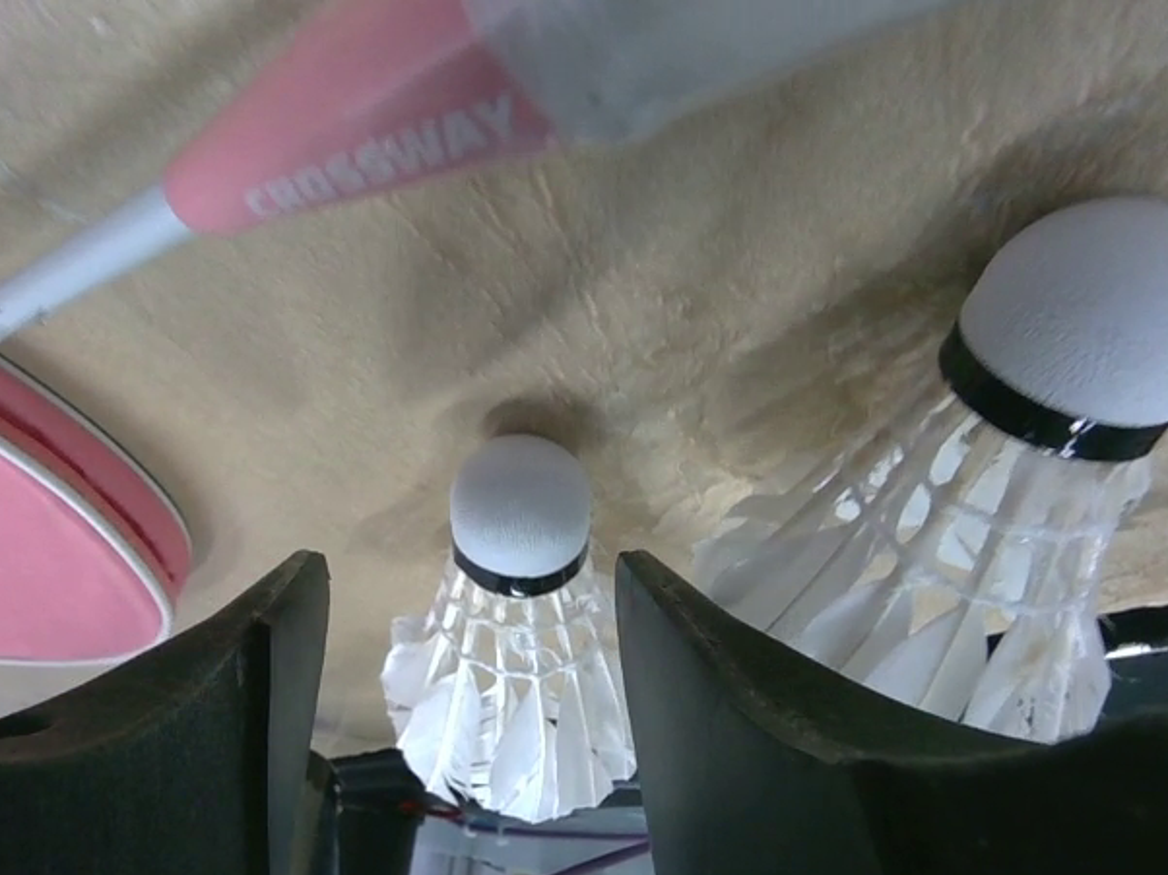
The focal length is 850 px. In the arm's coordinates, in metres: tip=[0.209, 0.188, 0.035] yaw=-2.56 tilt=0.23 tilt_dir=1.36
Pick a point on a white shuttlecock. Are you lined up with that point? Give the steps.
White shuttlecock: at (503, 664)
Spot straight below the gripper: (476, 544)
Error right in the picture ≈ 0.007 m
Error up in the picture ≈ -0.029 m
Picture right, in the arm's axes = (cos(yaw), sin(yaw)) = (cos(-2.56), sin(-2.56)) = (-0.836, -0.549)
Picture up, in the arm's axes = (-sin(yaw), cos(yaw)) = (0.549, -0.836)
Move = error right · picture right + error up · picture up = 0.007 · (-0.836, -0.549) + (-0.029) · (0.549, -0.836) = (-0.022, 0.020) m
Goal = tip + move = (0.209, 0.188) + (-0.022, 0.020) = (0.187, 0.208) m
Distance to move = √((-0.022)² + 0.020²) = 0.030 m
Lined up (within 0.02 m)? 0.030 ≥ 0.02, so no
